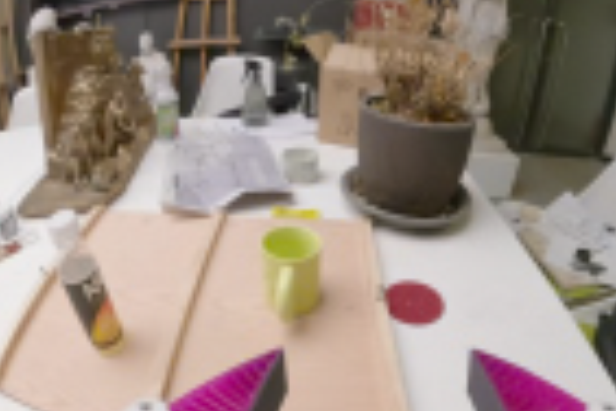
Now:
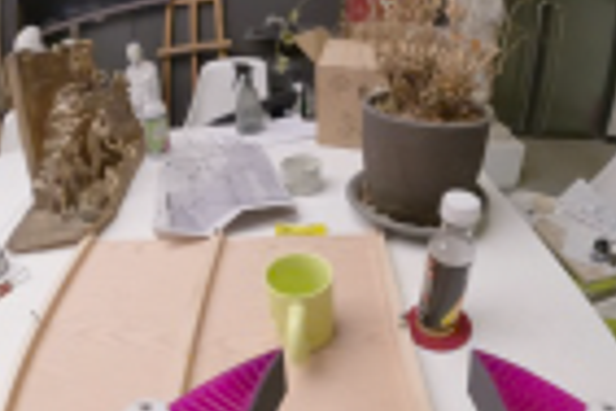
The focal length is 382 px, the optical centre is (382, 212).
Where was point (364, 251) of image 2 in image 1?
[352, 235]
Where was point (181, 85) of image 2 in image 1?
[189, 76]
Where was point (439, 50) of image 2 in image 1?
[432, 58]
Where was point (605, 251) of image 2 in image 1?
[585, 260]
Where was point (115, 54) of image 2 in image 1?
[128, 42]
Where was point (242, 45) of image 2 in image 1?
[251, 44]
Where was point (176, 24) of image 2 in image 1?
[189, 17]
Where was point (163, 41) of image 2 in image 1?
[175, 33]
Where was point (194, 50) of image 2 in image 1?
[204, 44]
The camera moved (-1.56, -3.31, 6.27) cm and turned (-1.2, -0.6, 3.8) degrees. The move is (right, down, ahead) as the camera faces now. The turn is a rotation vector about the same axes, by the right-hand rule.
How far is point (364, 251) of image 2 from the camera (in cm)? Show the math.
Same point in image 1: (352, 235)
Lens distortion: small
Without the rotation = (352, 235) rotated by (1.2, 0.6, -3.8) degrees = (357, 229)
Parallax in y = 229 - 251 = -22 px
Pixels from centre = 229 - 212 = 17 px
Depth = (focal length × move down - pixels from centre × move ahead) / parallax = (382 × (-3.31) - 17 × 6.27) / (-22) = (-1264.42 - 106.59) / (-22) = -1371.01 / (-22) = 62.3 cm
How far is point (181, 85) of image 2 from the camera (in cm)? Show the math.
Same point in image 1: (189, 76)
Lens distortion: too large to triangulate
Depth ≈ 229.1 cm
